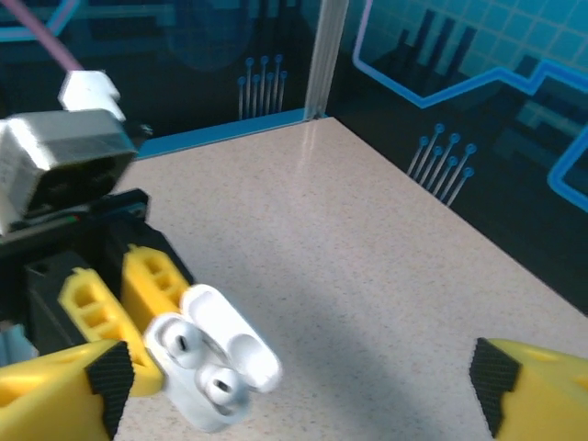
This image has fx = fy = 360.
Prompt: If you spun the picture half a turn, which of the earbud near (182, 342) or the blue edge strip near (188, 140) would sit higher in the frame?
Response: the earbud

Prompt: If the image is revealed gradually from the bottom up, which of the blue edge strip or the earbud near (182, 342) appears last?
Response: the blue edge strip

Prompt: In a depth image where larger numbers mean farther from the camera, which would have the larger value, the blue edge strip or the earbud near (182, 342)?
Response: the blue edge strip

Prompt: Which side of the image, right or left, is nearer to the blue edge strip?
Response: left

